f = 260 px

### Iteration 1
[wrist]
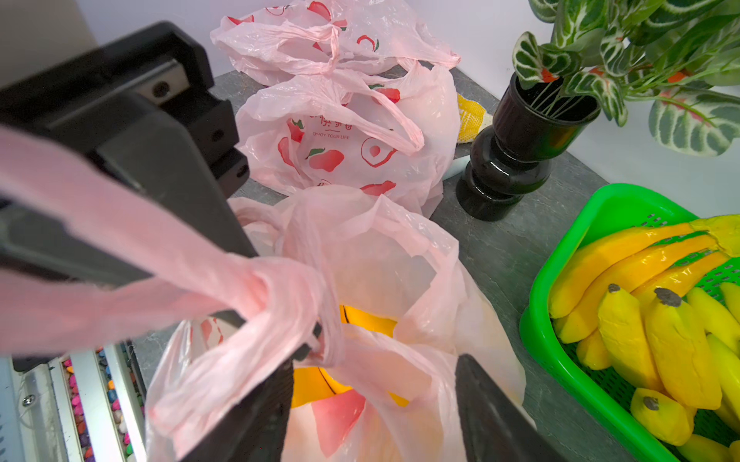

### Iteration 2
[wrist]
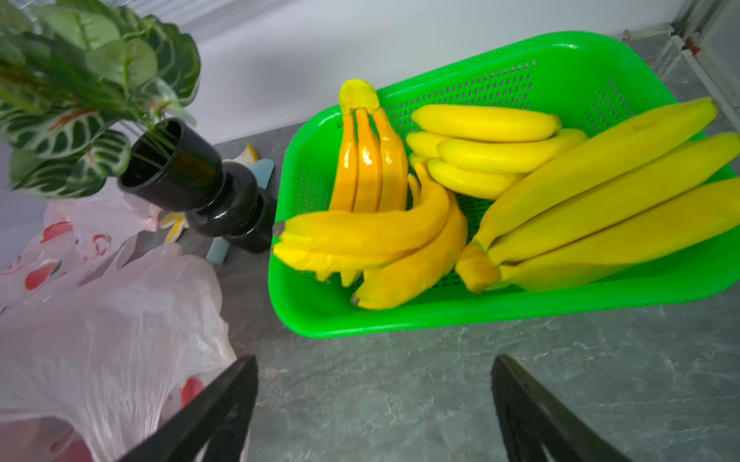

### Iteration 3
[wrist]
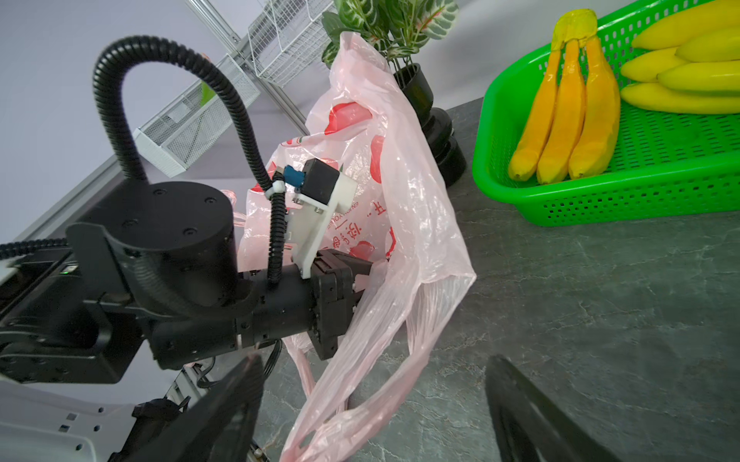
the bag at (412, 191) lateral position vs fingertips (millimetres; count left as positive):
-24
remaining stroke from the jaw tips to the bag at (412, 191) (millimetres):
93
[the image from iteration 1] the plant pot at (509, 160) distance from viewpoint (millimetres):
317
